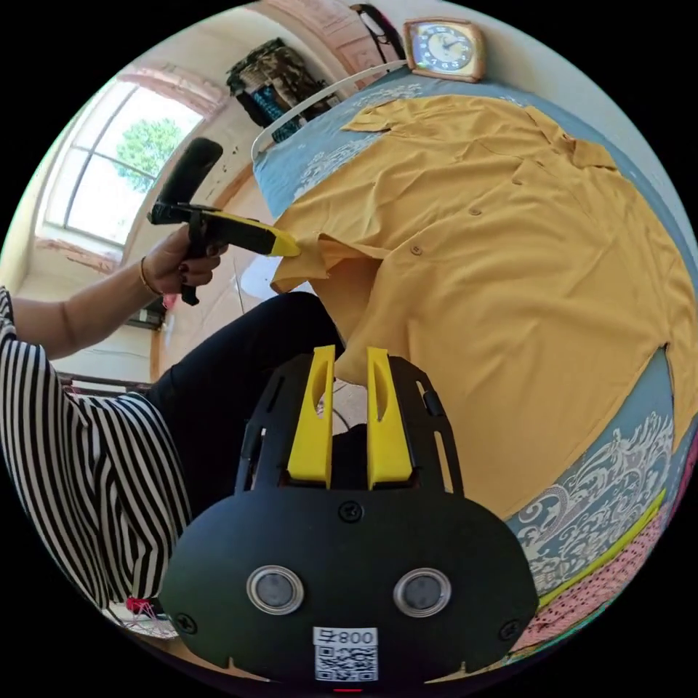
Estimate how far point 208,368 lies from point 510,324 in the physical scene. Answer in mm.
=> 421 millimetres.
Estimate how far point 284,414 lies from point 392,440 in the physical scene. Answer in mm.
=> 43 millimetres.
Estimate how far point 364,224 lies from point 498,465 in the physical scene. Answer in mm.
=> 377 millimetres.
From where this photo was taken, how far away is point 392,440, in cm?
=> 7.0 centimetres.
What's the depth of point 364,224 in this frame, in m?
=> 0.286 metres.
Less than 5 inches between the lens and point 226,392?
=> No.
